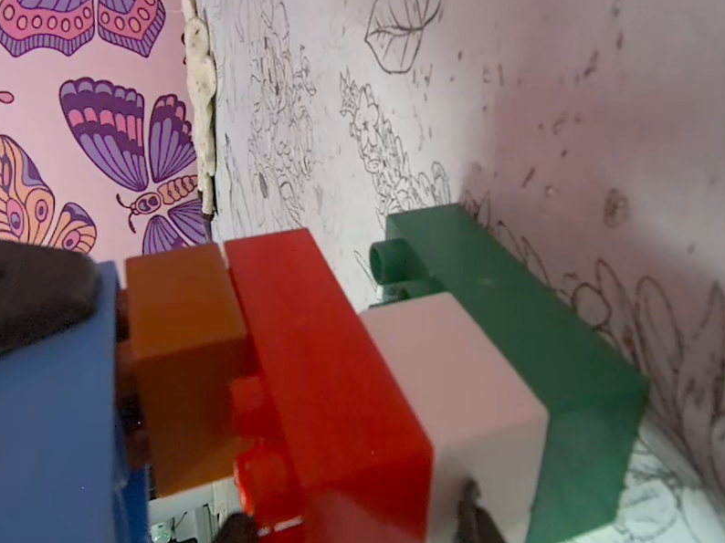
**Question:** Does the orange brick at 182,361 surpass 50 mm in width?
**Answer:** no

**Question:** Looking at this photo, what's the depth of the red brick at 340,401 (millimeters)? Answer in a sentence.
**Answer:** The picture puts the red brick at 340,401 at a depth of 95 mm.

